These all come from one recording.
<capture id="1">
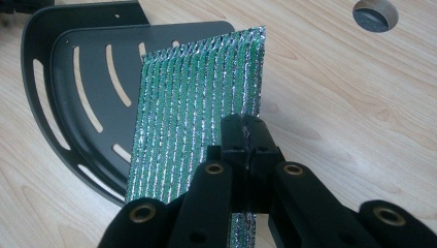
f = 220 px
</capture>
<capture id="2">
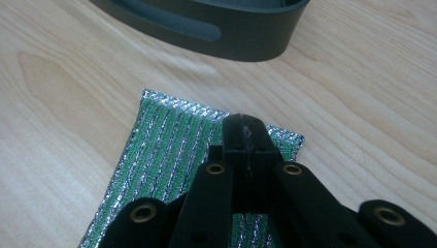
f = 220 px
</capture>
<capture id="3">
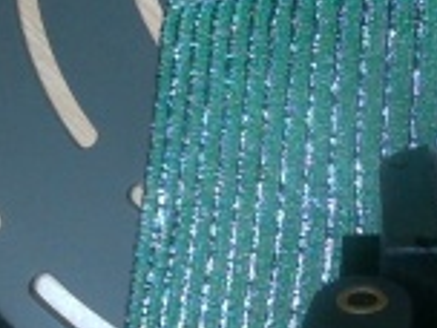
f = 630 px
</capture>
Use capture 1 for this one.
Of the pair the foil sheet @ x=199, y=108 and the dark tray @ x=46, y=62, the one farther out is the dark tray.
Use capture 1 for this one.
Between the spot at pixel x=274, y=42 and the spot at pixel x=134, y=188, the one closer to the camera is the spot at pixel x=134, y=188.
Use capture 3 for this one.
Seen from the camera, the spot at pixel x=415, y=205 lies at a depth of 3in.
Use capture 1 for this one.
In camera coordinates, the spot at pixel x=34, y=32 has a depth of 10in.
